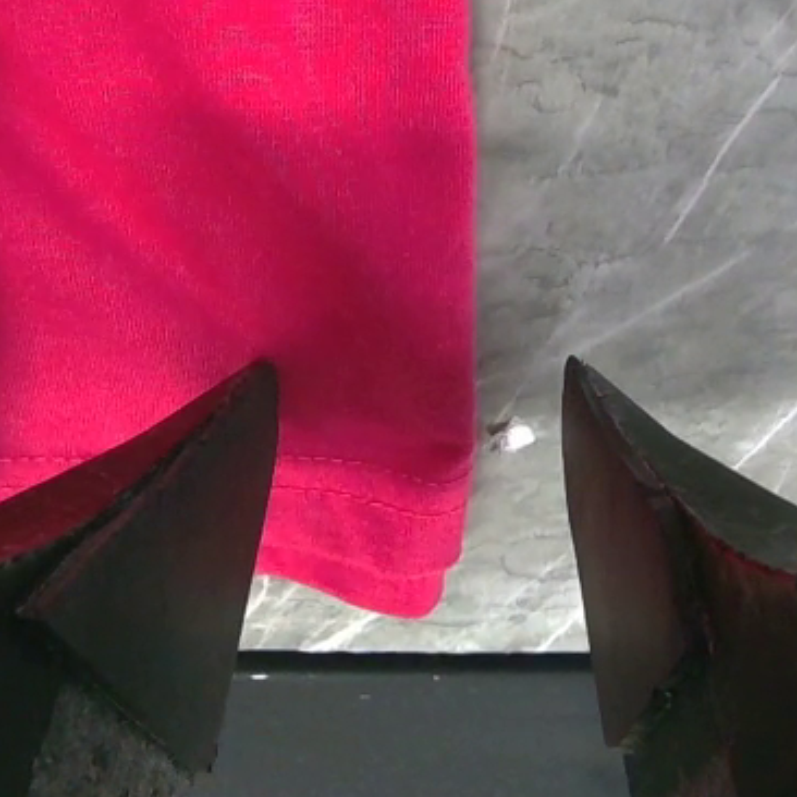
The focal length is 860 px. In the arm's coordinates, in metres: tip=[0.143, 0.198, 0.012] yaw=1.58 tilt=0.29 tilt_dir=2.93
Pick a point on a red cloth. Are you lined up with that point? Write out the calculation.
Red cloth: at (103, 109)
Where the gripper would land: (415, 381)
Error right in the image ≈ -0.044 m
Error up in the image ≈ 0.050 m
Image right, in the arm's axes = (cos(yaw), sin(yaw)) = (cos(1.58), sin(1.58)) = (-0.009, 1.000)
Image up, in the arm's axes = (-sin(yaw), cos(yaw)) = (-1.000, -0.009)
Move = error right × image right + error up × image up = -0.044 × (-0.009, 1.000) + 0.050 × (-1.000, -0.009) = (-0.050, -0.044) m
Goal = tip + move = (0.143, 0.198) + (-0.050, -0.044) = (0.093, 0.154) m
Length of the move = √((-0.050)² + (-0.044)²) = 0.067 m
Lined up (within 0.02 m)? 0.067 ≥ 0.02, so no
